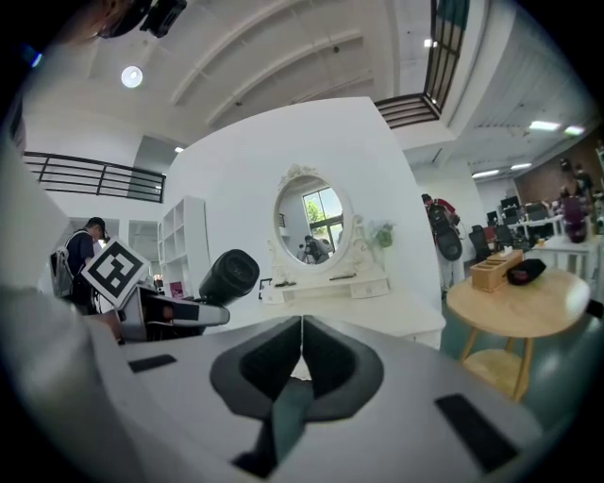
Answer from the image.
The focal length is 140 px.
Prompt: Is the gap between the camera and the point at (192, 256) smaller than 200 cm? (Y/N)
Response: Y

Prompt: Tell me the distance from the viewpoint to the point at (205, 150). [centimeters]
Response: 157.9 cm

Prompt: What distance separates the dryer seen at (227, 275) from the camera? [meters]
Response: 0.175 m

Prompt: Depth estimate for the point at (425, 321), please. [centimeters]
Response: 31.5 cm

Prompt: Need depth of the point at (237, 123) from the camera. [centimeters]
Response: 131.2 cm

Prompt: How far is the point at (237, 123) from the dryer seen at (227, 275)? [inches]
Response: 77.7 in

